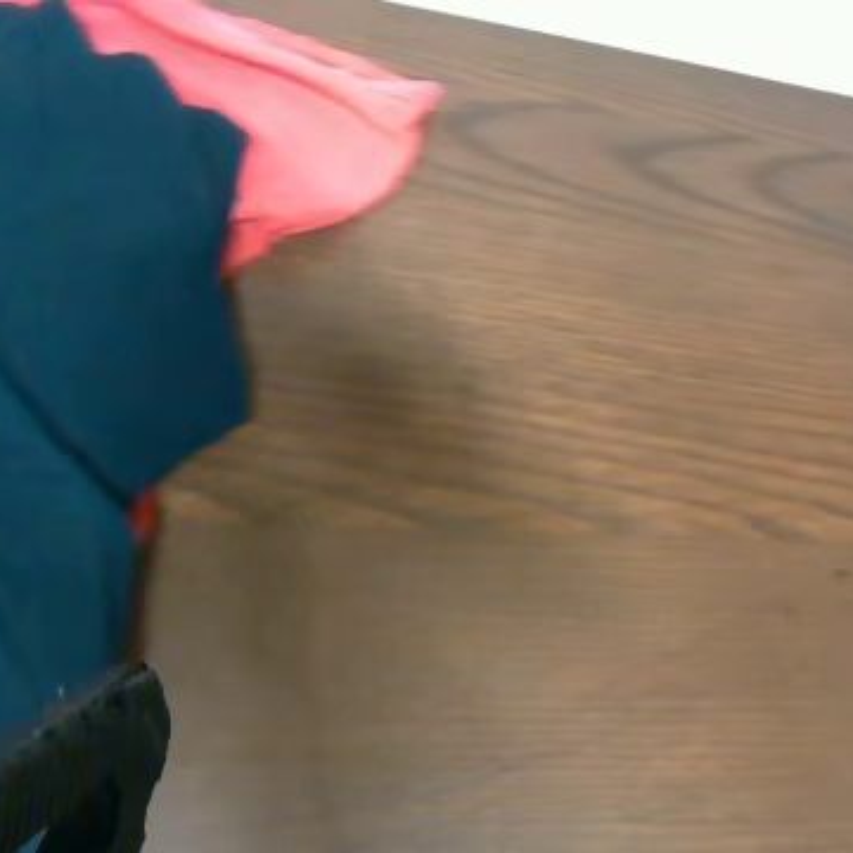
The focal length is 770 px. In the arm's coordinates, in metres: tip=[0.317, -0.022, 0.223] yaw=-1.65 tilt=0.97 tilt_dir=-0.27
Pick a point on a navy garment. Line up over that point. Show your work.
Navy garment: at (5, 370)
Where the gripper would land: (361, 787)
Error right in the image ≈ -0.141 m
Error up in the image ≈ 0.124 m
Image right, in the arm's axes = (cos(yaw), sin(yaw)) = (cos(-1.65), sin(-1.65)) = (-0.079, -0.997)
Image up, in the arm's axes = (-sin(yaw), cos(yaw)) = (0.997, -0.079)
Move = error right * image right + error up * image up = -0.141 * (-0.079, -0.997) + 0.124 * (0.997, -0.079) = (0.135, 0.131) m
Target = tip + move = (0.317, -0.022) + (0.135, 0.131) = (0.452, 0.109) m
Distance to move = sqrt(0.135^2 + 0.131^2) = 0.188 m
Lined up before moving (within 0.02 m)? 0.188 >= 0.02, so no
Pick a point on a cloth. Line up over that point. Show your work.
Cloth: at (330, 114)
Where the gripper would land: (361, 787)
Error right in the image ≈ -0.057 m
Error up in the image ≈ 0.335 m
Image right, in the arm's axes = (cos(yaw), sin(yaw)) = (cos(-1.65), sin(-1.65)) = (-0.079, -0.997)
Image up, in the arm's axes = (-sin(yaw), cos(yaw)) = (0.997, -0.079)
Move = error right * image right + error up * image up = -0.057 * (-0.079, -0.997) + 0.335 * (0.997, -0.079) = (0.338, 0.030) m
Target = tip + move = (0.317, -0.022) + (0.338, 0.030) = (0.655, 0.008) m
Distance to move = sqrt(0.338^2 + 0.030^2) = 0.339 m
Lined up before moving (within 0.02 m)? 0.339 >= 0.02, so no
